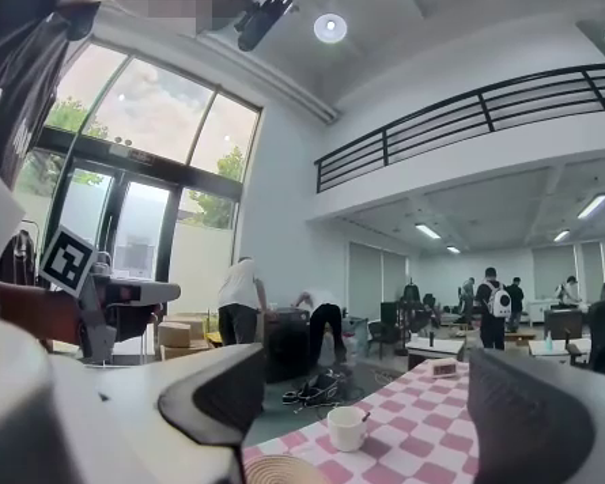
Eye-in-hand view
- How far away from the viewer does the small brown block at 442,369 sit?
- 0.66 m.
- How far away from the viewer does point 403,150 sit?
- 2.58 m.
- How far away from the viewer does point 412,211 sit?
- 3.50 m.
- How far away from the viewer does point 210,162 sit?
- 3.36 m.
